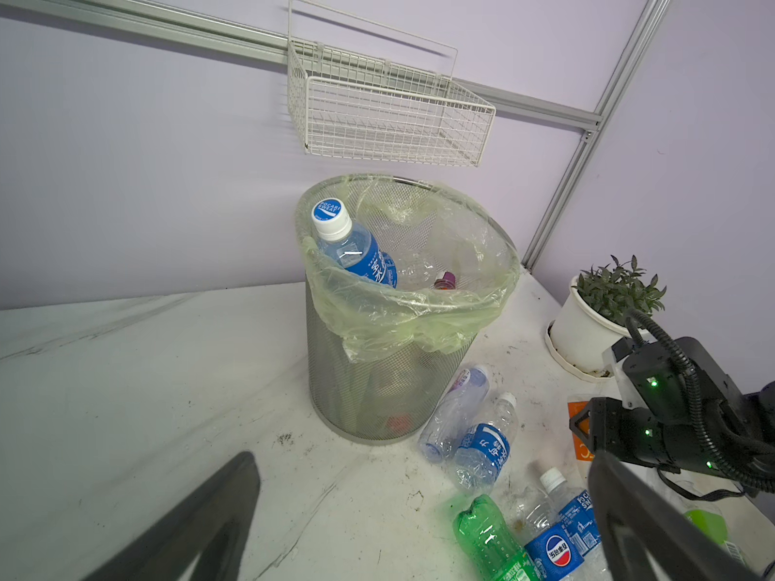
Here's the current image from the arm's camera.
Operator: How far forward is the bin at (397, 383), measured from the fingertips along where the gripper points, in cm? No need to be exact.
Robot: 23 cm.
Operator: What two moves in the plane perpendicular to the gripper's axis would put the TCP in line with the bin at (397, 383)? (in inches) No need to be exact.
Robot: Left by 1 in, down by 7 in.
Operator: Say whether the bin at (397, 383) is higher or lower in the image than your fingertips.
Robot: Higher.
